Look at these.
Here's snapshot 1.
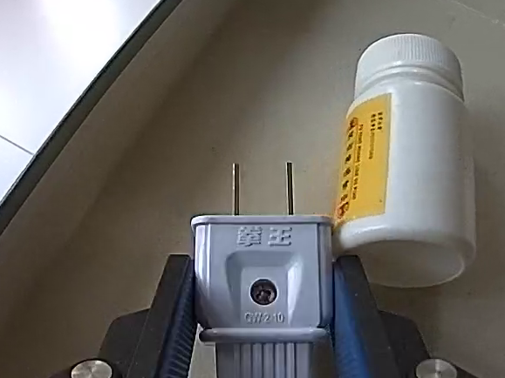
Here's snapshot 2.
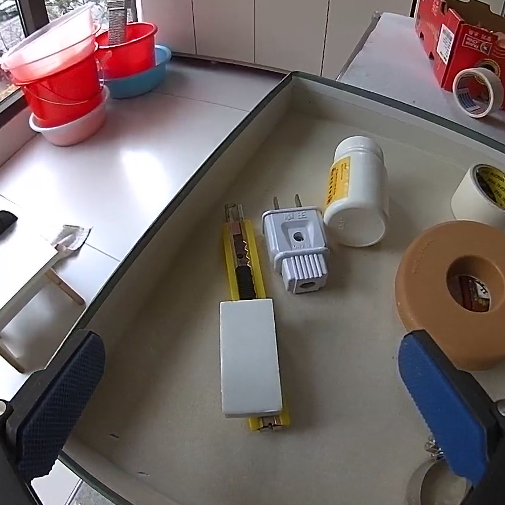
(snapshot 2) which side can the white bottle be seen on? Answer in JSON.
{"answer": "right"}
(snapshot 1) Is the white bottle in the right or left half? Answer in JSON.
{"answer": "right"}
